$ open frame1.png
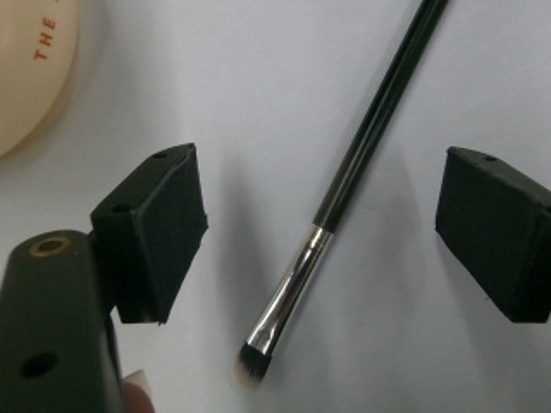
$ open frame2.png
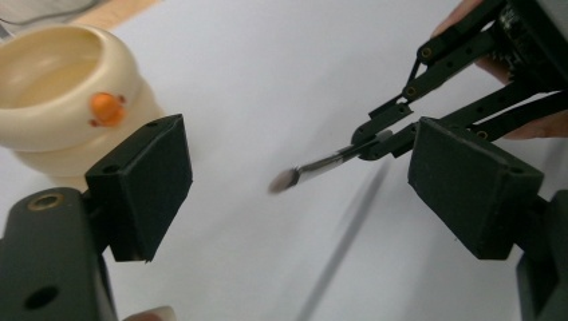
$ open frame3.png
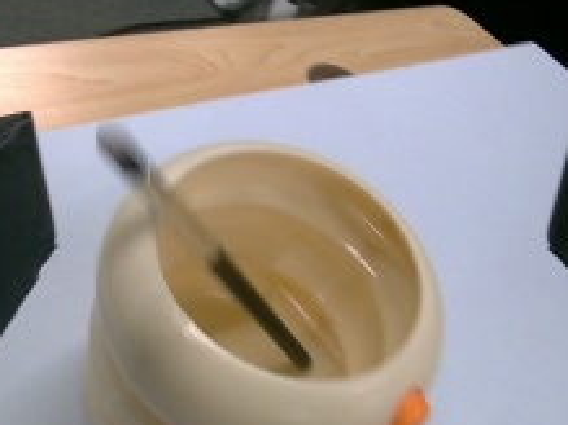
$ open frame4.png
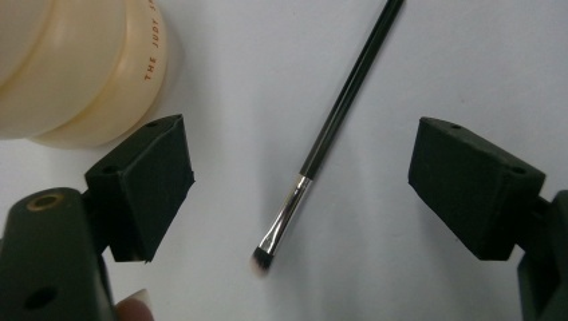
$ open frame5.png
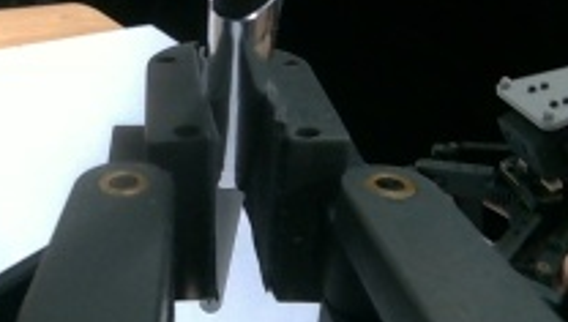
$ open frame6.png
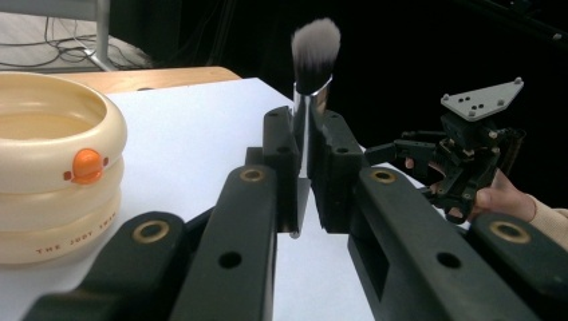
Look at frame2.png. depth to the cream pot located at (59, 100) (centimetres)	17
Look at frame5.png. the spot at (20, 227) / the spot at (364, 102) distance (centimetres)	110
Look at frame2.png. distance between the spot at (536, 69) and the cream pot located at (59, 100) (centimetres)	25
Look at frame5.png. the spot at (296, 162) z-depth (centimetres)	9
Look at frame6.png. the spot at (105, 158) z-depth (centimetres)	18
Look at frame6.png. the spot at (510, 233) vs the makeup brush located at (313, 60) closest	spot at (510, 233)
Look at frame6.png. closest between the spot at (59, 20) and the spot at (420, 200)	spot at (420, 200)
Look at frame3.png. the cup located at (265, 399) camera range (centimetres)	13
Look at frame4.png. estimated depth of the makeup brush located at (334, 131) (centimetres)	14
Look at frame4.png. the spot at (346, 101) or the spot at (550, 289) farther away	spot at (346, 101)
